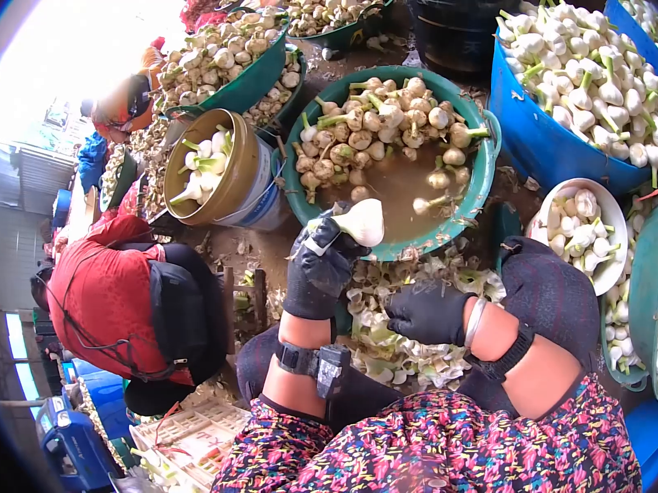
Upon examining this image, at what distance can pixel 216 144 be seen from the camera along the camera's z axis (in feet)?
1.949

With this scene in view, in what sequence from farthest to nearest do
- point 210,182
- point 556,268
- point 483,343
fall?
point 210,182 → point 556,268 → point 483,343

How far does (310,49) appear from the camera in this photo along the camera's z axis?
926 millimetres

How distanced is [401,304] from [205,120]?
2.205 feet

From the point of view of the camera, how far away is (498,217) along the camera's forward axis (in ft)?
1.877

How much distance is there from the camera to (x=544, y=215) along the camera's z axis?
0.376m

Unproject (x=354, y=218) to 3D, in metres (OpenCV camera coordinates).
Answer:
(0.029, -0.031, 0.278)

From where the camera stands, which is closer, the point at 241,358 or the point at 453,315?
the point at 453,315

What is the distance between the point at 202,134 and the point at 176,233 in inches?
23.72

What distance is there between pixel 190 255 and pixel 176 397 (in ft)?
1.840

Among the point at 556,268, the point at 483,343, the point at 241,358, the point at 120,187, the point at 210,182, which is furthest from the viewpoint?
the point at 120,187

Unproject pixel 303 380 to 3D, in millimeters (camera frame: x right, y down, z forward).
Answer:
(-34, 166, 283)

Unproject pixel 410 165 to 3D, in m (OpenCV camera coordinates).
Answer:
(0.210, -0.213, 0.613)

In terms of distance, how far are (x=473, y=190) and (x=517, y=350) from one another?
0.446m

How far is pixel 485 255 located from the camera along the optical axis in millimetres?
597

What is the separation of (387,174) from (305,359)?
52.2 cm

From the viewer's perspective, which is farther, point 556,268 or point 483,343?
point 556,268

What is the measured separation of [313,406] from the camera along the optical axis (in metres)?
0.281

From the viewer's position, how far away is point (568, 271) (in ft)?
0.702

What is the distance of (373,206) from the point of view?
0.913ft

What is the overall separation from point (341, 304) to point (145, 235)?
731 mm

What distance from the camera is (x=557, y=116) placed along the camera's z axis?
0.278 meters
